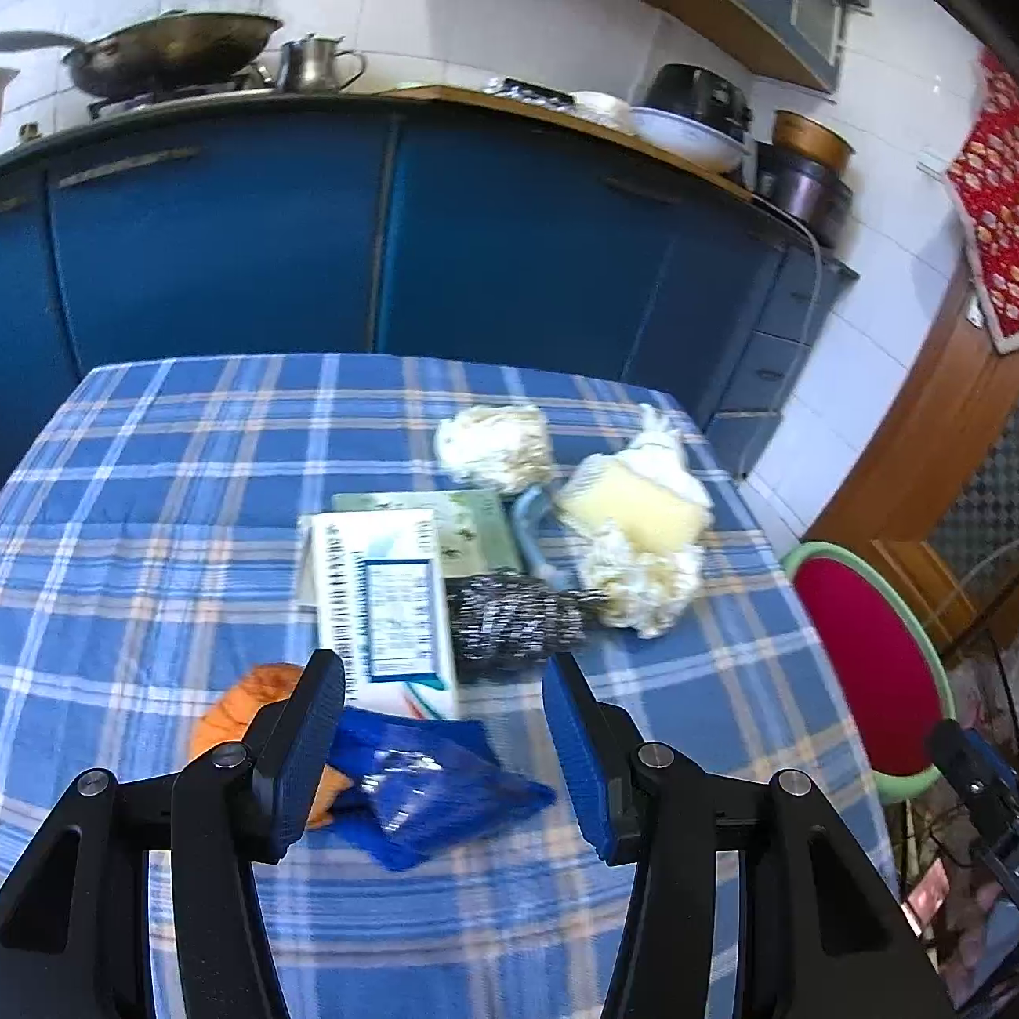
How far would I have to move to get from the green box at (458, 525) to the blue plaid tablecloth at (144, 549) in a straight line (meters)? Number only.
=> 0.174
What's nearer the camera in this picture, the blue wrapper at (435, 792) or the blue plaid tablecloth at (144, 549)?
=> blue wrapper
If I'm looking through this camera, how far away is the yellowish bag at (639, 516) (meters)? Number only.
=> 0.266
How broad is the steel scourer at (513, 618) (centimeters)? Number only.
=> 3.9
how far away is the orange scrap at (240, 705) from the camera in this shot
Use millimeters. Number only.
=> 157
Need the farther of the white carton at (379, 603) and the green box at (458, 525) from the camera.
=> green box
